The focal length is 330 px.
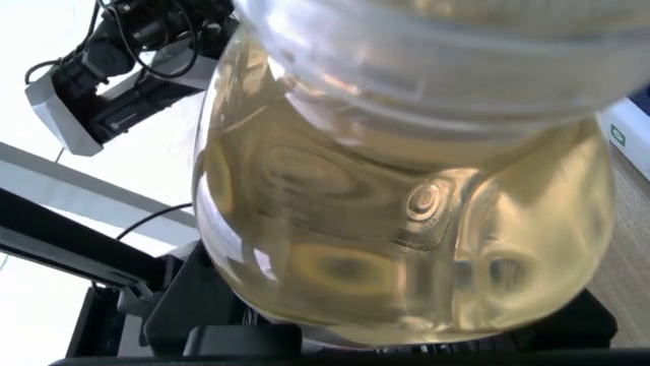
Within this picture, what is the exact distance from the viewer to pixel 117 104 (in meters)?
0.519

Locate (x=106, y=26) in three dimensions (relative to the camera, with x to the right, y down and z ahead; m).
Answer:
(-0.304, -0.215, 0.463)

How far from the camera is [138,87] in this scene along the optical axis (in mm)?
514

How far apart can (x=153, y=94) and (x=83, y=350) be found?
368 millimetres

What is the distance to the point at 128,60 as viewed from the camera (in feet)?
1.555

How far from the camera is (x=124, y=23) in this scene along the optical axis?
17.63 inches

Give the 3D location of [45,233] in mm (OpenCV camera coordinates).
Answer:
(-198, 38, 235)

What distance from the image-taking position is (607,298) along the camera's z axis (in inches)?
10.18

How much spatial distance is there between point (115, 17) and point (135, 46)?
0.040 m

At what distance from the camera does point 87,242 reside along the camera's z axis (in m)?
0.261

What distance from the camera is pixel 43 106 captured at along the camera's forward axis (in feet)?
1.603

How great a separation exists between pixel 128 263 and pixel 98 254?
0.029 m

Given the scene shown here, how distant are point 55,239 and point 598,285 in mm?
419

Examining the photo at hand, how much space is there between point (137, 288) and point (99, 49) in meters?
0.357

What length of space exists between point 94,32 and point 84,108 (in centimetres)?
11.7

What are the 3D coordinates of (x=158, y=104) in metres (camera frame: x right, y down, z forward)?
(-0.262, -0.121, 0.528)

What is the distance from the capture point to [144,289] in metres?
0.306

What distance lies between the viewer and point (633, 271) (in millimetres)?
257
